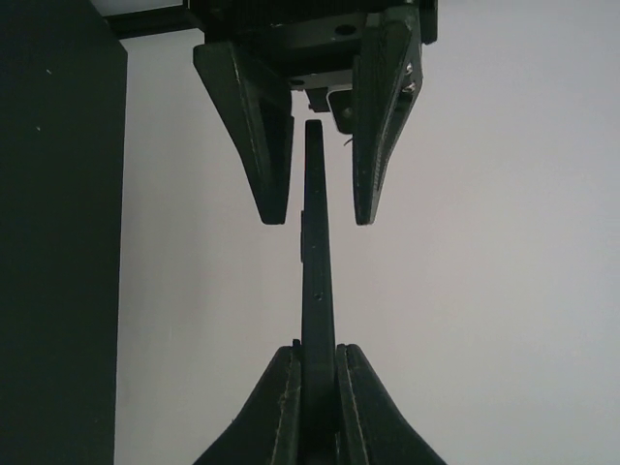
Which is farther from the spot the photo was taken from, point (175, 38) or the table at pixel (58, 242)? Looks like point (175, 38).
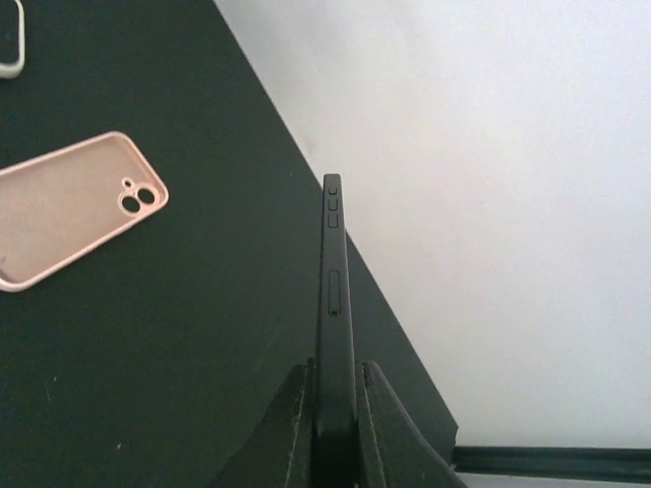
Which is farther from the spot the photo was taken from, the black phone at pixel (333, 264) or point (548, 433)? Looks like point (548, 433).
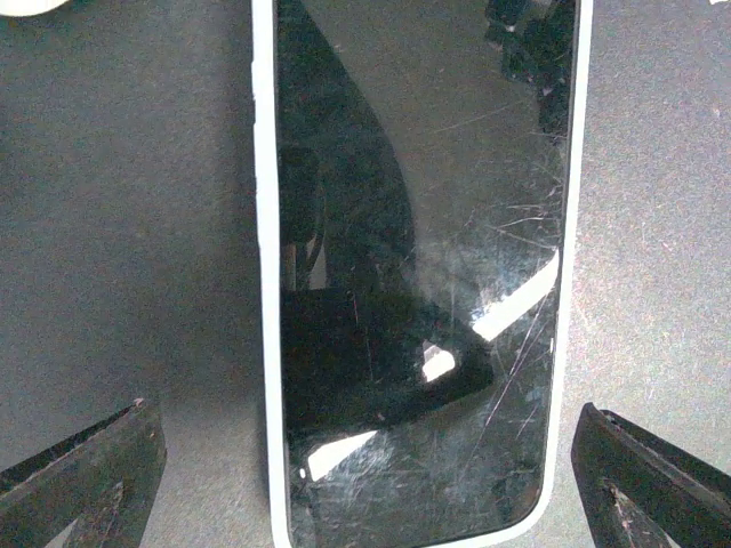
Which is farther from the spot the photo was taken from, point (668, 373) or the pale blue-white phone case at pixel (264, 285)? Looks like point (668, 373).
